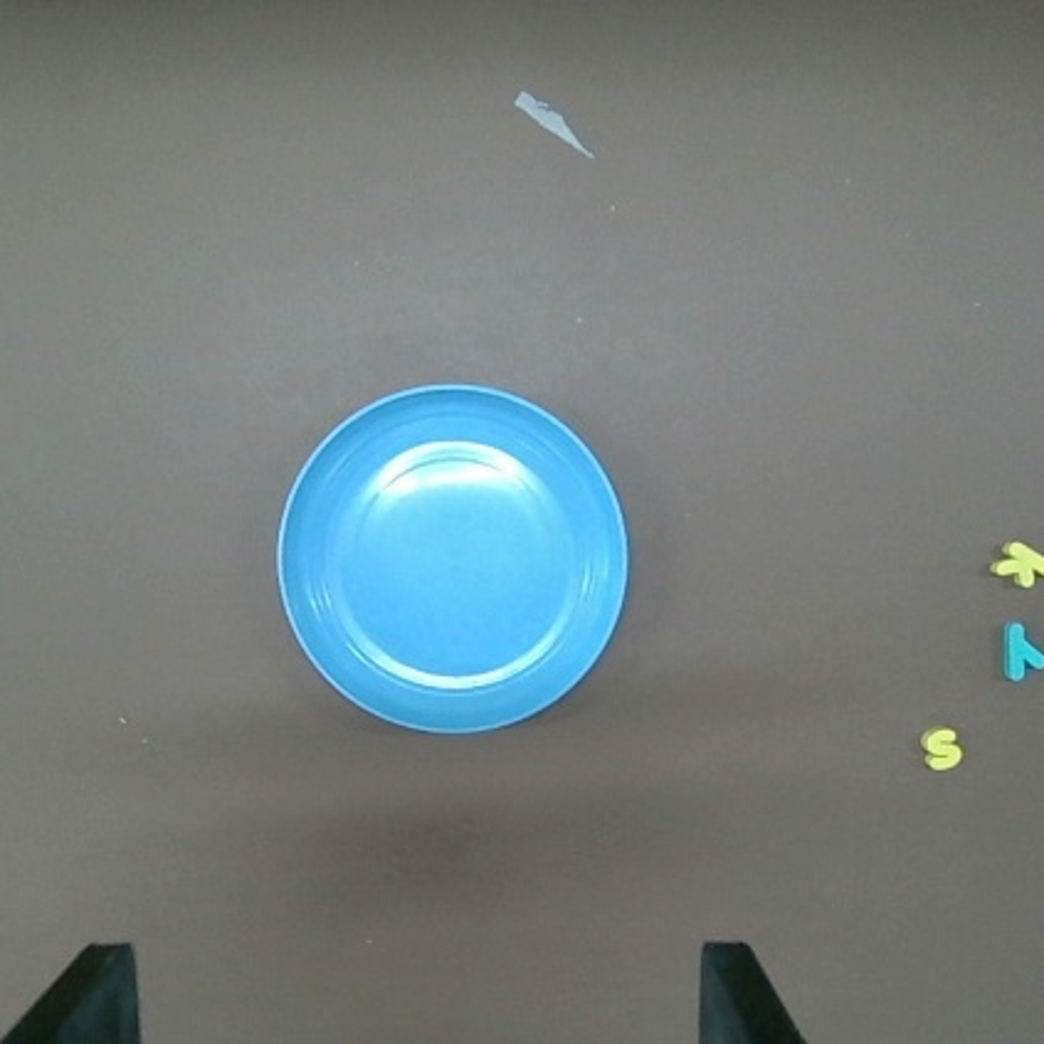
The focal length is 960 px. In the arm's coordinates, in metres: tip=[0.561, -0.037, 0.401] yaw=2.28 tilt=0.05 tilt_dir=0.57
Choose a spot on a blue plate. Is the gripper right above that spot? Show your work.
Blue plate: pixel (455, 536)
Spot straight below the gripper: (468, 618)
Offset right in the picture ≈ -0.007 m
Offset up in the picture ≈ 0.048 m
Picture right, in the arm's axes = (cos(yaw), sin(yaw)) = (cos(2.28), sin(2.28)) = (-0.651, 0.759)
Picture up, in the arm's axes = (-sin(yaw), cos(yaw)) = (-0.759, -0.651)
Move = offset right × picture right + offset up × picture up = -0.007 × (-0.651, 0.759) + 0.048 × (-0.759, -0.651) = (-0.032, -0.037) m
Target = tip + move = (0.561, -0.037) + (-0.032, -0.037) = (0.529, -0.074) m
Length of the move = √((-0.032)² + (-0.037)²) = 0.049 m
Lined up (within 0.02 m)? 0.049 ≥ 0.02, so no
